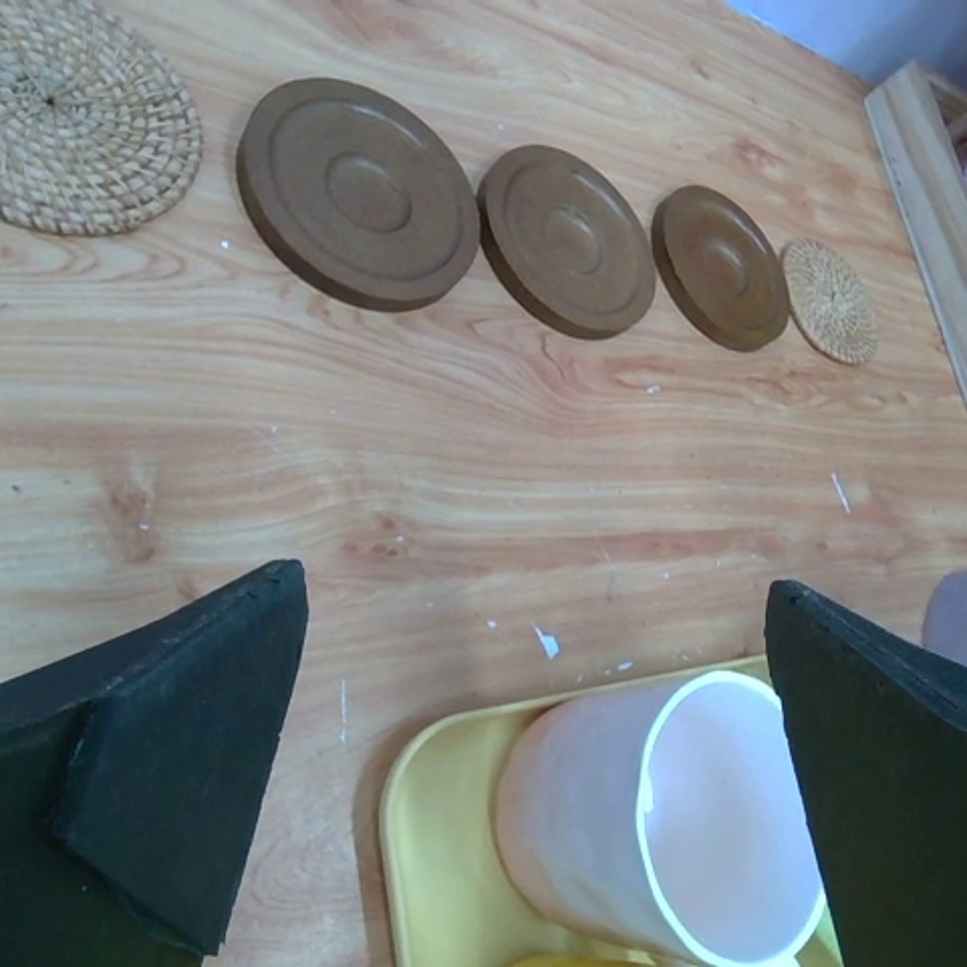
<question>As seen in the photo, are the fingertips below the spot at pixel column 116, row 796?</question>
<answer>No.</answer>
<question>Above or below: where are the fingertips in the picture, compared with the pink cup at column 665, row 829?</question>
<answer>In the picture, the fingertips are above the pink cup at column 665, row 829.</answer>
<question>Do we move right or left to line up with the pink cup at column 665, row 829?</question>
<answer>Hmm, right.</answer>
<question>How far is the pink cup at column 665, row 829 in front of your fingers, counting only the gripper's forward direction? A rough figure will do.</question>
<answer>It's 17 millimetres.</answer>
